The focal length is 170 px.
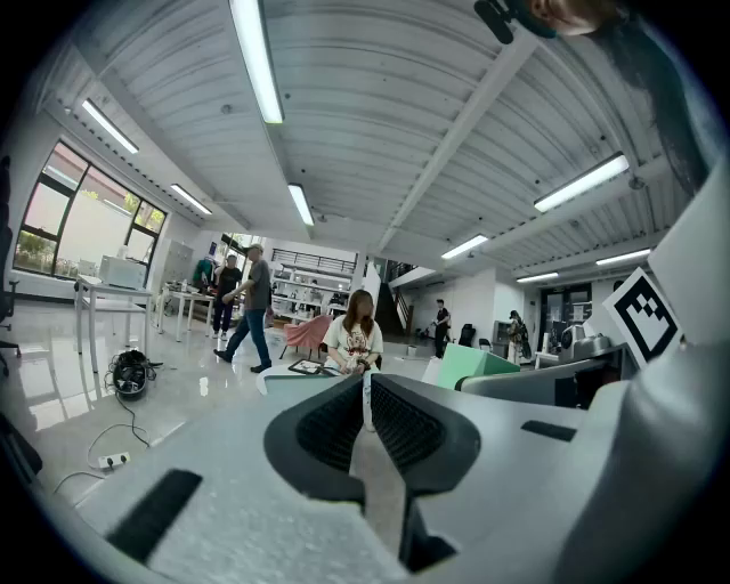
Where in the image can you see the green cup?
(473, 364)

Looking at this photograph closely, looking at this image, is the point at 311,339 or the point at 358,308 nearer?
the point at 358,308

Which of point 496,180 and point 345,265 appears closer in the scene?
point 496,180

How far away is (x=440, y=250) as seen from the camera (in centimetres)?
417.9

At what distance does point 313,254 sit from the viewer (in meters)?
4.91

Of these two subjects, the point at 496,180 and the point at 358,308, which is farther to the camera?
the point at 496,180

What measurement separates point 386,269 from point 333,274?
2.31 meters

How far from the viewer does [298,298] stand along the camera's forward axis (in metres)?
3.97

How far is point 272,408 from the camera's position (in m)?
0.07

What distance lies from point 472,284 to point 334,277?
417.2 centimetres

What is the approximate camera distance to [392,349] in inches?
192.08

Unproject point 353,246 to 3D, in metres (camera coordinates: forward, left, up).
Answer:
(4.583, 0.320, 1.201)

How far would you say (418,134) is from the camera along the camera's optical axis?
1.38 metres

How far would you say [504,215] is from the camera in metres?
2.25

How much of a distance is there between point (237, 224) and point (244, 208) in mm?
939

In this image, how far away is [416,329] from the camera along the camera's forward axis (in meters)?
5.58

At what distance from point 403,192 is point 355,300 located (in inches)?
77.09

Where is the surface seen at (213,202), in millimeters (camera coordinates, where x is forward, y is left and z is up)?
(2653, 3122, 1840)
